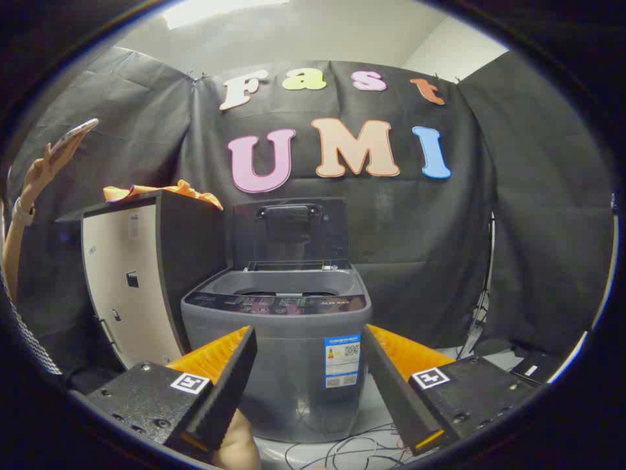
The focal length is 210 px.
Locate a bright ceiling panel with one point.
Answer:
[221, 10]

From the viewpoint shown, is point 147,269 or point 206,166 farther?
point 206,166

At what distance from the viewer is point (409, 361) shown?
85 mm

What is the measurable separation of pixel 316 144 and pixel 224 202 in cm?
46.2

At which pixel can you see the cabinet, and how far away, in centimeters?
(139,281), 32.6 centimeters

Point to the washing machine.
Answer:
(280,339)

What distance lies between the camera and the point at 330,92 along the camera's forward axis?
787 millimetres

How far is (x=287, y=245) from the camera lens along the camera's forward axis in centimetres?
62.6

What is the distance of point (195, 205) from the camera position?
0.45 meters

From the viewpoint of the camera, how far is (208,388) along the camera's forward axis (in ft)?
0.19

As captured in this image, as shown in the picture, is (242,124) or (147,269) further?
(242,124)

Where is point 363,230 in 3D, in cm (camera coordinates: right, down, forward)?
(18.8, -2.2, 77.9)

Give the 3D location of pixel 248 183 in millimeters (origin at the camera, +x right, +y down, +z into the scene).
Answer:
(-262, -240, 819)

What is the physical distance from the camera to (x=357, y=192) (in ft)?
2.55

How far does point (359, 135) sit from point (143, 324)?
3.244 ft

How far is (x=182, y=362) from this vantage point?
0.08 metres

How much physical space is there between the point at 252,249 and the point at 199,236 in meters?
0.19

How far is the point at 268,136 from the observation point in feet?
2.60

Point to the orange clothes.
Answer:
(186, 189)

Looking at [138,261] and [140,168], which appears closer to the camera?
[138,261]

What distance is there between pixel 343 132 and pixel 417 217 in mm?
481
